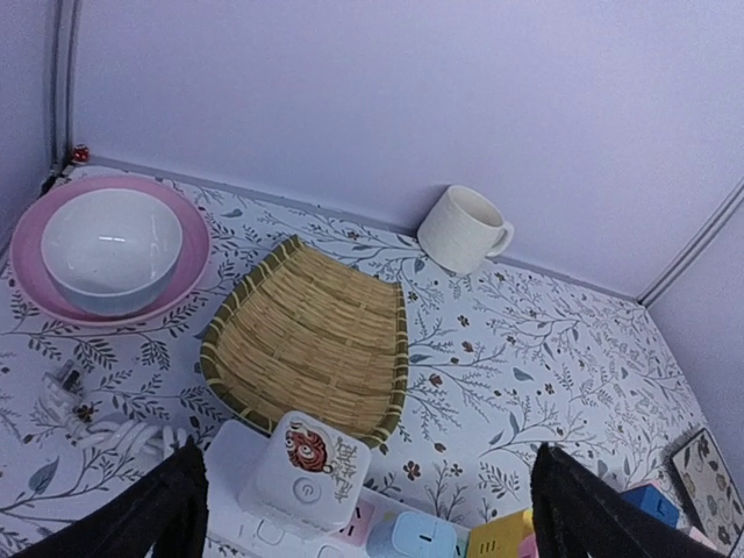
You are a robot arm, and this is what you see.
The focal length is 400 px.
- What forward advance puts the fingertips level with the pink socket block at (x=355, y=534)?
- 6.6 centimeters
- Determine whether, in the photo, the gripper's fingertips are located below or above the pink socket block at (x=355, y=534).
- above
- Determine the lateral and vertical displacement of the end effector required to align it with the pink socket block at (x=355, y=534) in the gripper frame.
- left: 0.9 centimeters / down: 16.5 centimeters
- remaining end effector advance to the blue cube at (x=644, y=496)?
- 8.2 centimeters
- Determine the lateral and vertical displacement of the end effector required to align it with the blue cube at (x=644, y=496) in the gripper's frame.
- right: 24.3 centimeters / down: 20.0 centimeters
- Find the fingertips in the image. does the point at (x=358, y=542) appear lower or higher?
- lower
